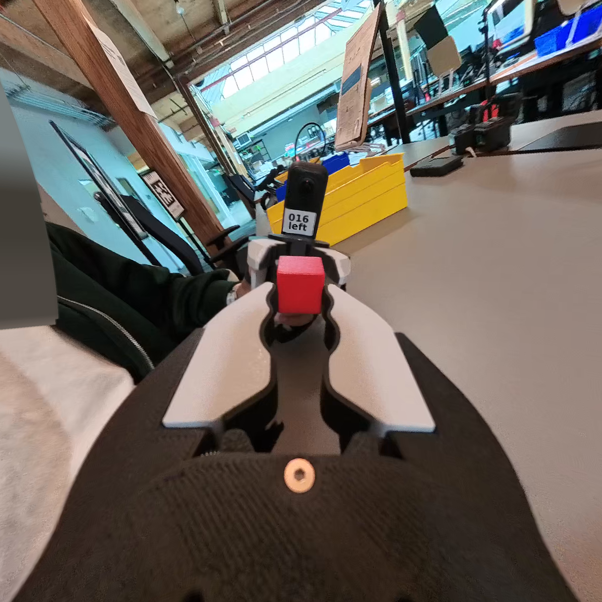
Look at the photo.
true distance the small red wooden-looking cube near (300, 284) to the point at (73, 71) - 5.71 m
sensor-to-point at (596, 416) distance - 0.15 m
camera depth of the small red wooden-looking cube near (300, 284) - 0.13 m
the point at (460, 33) z-depth - 4.54 m
the point at (211, 5) vs the point at (157, 234) nearer camera - The point at (157, 234)
